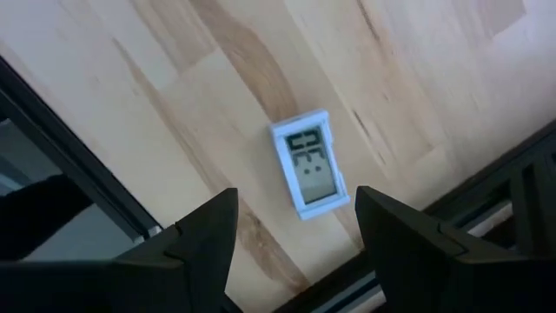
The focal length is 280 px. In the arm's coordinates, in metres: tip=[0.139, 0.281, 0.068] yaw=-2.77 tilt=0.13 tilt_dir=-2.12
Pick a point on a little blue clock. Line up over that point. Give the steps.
Little blue clock: at (301, 134)
Going straight down, the gripper lands at: (283, 158)
Offset right in the picture ~ 0.011 m
Offset up in the picture ~ 0.014 m
Picture right, in the arm's axes = (cos(yaw), sin(yaw)) = (cos(-2.77), sin(-2.77)) = (-0.932, -0.363)
Picture up, in the arm's axes = (-sin(yaw), cos(yaw)) = (0.363, -0.932)
Move = offset right * picture right + offset up * picture up = 0.011 * (-0.932, -0.363) + 0.014 * (0.363, -0.932) = (-0.005, -0.017) m
New position = tip + move = (0.139, 0.281) + (-0.005, -0.017) = (0.134, 0.264) m
Distance to move = sqrt((-0.005)**2 + (-0.017)**2) = 0.018 m
Lined up before moving (within 0.02 m)? 0.018 < 0.02, so yes
